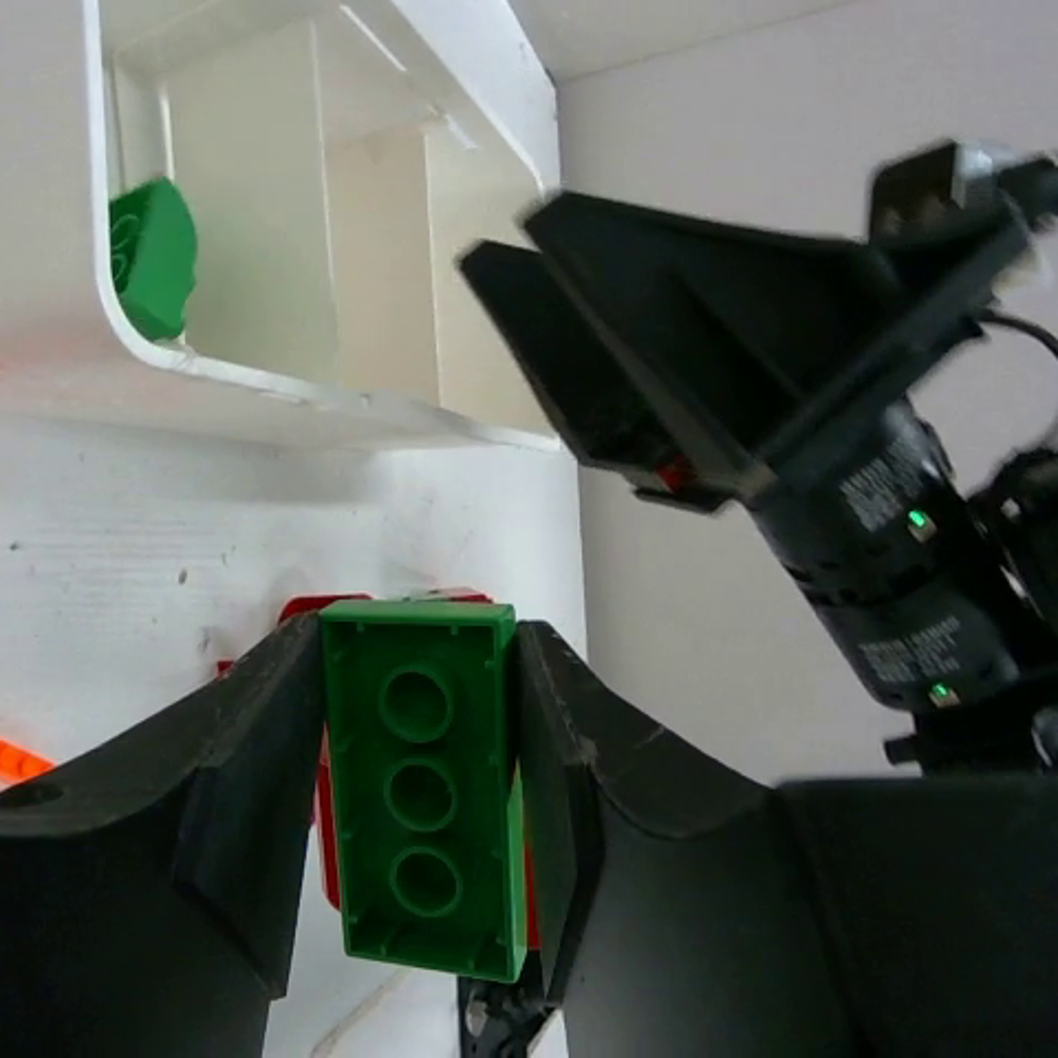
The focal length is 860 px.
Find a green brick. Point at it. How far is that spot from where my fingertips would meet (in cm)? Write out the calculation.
Where the fingertips would meet: pixel (433, 635), depth ≈ 14.9 cm
Green brick: pixel (426, 787), depth ≈ 14.4 cm
Forward = object depth - fingertip depth = 14.4 - 14.9 = -0.5 cm
Right of the fingertips ≈ -0.1 cm
Down from the fingertips ≈ 2.5 cm
Total distance = sqrt(forward^2 + right^2 + down^2) = sqrt((-0.5)^2 + (-0.1)^2 + 2.5^2) = 2.6 cm
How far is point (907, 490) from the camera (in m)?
0.249
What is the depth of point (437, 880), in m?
0.146
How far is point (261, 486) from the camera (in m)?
0.352
